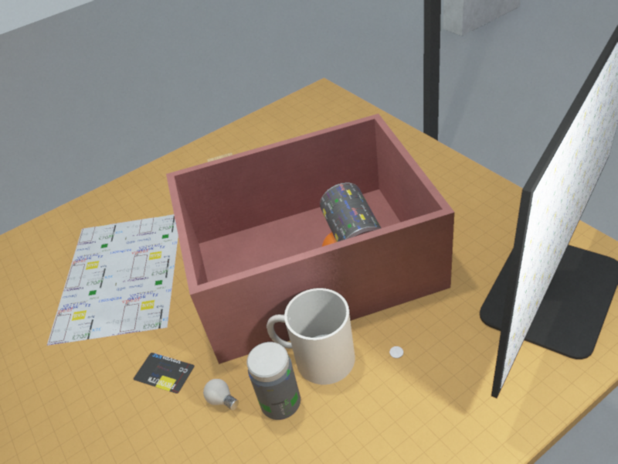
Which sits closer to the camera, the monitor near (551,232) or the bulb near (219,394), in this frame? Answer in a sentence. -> In the depth comparison of the monitor near (551,232) and the bulb near (219,394), the closer one is the monitor.
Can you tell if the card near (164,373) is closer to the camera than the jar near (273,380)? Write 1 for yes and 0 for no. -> 0
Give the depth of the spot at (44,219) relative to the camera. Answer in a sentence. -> The camera sees the spot at (44,219) at a depth of 125.8 cm.
